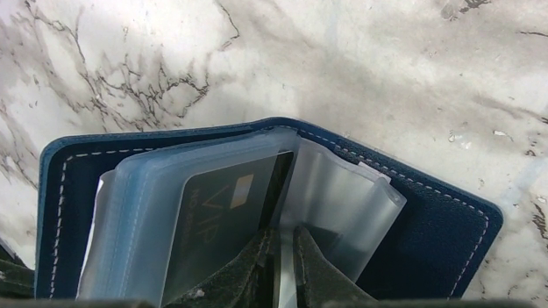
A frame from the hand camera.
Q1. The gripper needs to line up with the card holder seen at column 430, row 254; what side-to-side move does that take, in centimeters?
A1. 4.9 cm to the right.

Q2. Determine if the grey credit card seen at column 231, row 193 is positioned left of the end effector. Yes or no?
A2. Yes.

